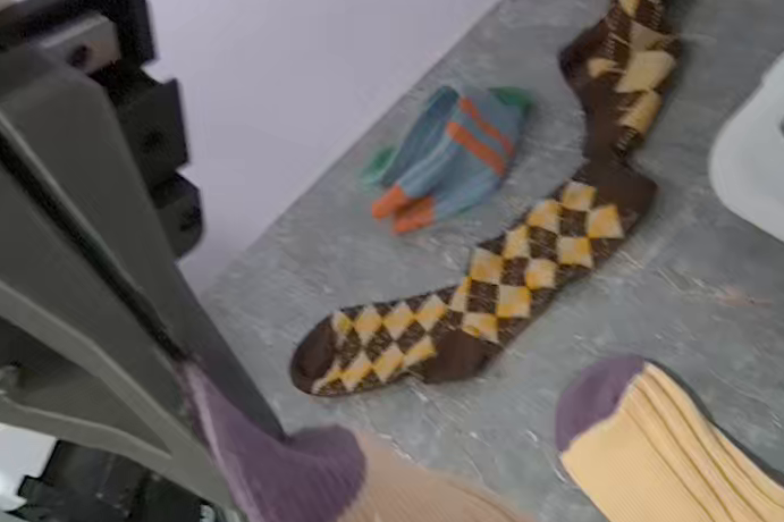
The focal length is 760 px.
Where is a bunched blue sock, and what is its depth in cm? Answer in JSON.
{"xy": [452, 152], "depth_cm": 57.8}
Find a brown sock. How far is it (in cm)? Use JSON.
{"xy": [480, 299], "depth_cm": 53.8}
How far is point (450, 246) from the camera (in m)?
0.597
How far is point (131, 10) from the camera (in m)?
0.172
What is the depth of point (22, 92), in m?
0.145
